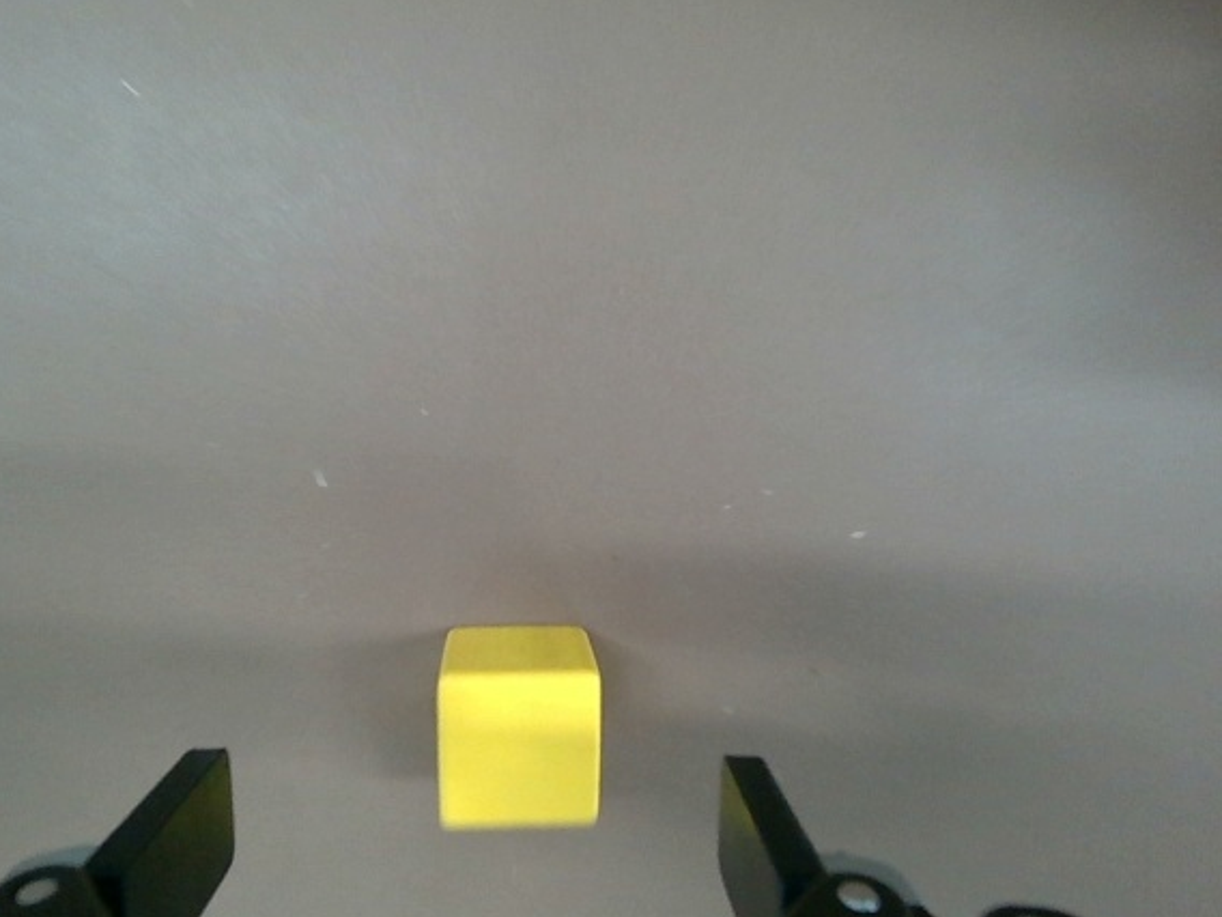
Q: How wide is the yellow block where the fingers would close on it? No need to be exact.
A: 5 cm
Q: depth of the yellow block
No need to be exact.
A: 24 cm
